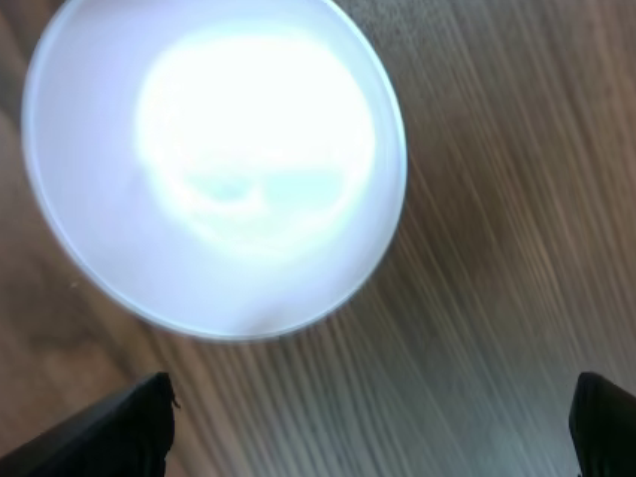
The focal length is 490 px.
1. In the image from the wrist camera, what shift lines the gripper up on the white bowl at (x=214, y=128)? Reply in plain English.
6.4 centimeters to the left and 2.2 centimeters up to line up with the white bowl.
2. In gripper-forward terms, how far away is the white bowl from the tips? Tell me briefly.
Still 11.9 centimeters.
